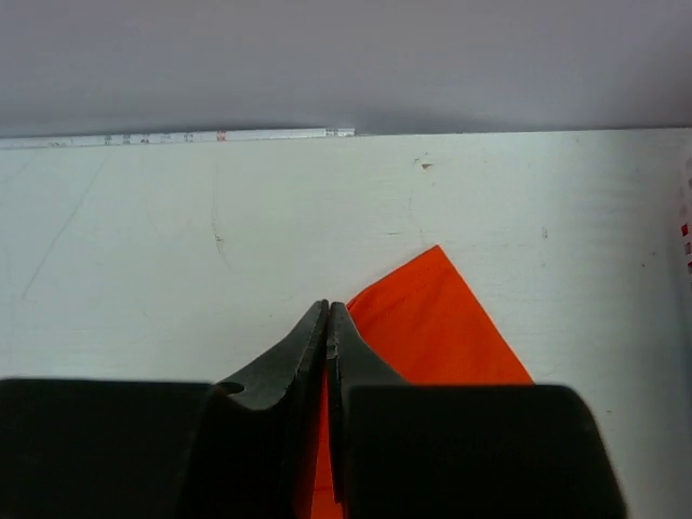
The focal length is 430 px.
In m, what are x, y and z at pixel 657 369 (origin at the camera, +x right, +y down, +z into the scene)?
(0.168, 0.056, 0.226)

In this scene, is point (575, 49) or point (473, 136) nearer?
point (575, 49)

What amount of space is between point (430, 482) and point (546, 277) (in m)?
0.236

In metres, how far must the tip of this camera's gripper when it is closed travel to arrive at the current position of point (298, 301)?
0.093

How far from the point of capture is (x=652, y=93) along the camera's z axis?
0.239m

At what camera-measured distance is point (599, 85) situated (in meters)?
0.234

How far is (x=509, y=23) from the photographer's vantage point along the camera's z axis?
0.628 ft

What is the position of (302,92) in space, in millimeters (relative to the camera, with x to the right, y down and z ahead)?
(-25, -98, 237)

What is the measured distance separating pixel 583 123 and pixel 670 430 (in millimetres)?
182

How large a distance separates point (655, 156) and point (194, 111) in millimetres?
282

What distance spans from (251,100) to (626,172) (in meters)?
0.228

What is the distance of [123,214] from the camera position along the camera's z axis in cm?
25.5

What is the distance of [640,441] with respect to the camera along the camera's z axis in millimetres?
218

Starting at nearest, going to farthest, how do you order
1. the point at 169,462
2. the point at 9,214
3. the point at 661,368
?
the point at 169,462 < the point at 661,368 < the point at 9,214

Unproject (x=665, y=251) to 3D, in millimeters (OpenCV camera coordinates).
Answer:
(184, -8, 241)

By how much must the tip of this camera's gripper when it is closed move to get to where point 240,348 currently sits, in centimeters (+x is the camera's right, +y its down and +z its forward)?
(-5.2, 2.9, 8.5)

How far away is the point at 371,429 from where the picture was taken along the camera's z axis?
0.033m

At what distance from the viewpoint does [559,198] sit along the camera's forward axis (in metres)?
0.251

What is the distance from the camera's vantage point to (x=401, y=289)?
0.783 ft

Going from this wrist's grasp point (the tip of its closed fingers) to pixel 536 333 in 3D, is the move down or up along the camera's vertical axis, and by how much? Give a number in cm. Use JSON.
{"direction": "down", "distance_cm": 2.1}

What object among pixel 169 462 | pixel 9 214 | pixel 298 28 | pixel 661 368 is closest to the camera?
pixel 169 462

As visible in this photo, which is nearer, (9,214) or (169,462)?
(169,462)

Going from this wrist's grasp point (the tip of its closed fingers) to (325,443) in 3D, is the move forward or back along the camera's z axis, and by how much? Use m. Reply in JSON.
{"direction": "back", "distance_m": 0.099}

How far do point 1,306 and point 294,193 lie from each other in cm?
18.2

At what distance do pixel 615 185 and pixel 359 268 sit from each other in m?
0.163

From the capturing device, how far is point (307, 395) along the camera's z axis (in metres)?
0.072
